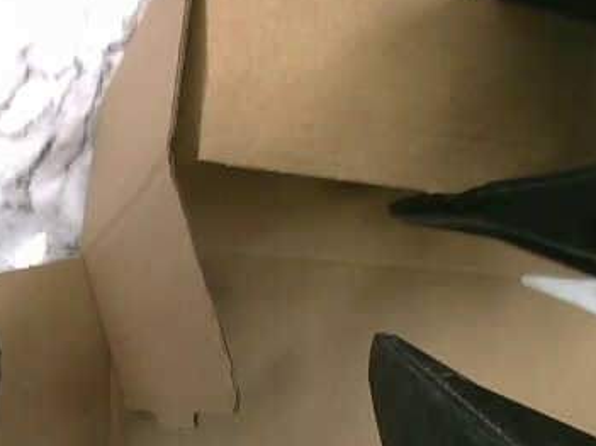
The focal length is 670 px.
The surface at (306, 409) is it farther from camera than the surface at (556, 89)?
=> Yes.
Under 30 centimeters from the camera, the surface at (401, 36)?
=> Yes.
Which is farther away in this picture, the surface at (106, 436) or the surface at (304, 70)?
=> The surface at (106, 436).
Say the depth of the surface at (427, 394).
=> 11.4 centimeters.
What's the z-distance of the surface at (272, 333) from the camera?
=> 22.4 centimeters.
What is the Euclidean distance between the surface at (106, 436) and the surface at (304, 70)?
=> 12.0 centimeters.
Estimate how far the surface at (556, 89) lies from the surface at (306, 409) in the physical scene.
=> 12.2 centimeters.
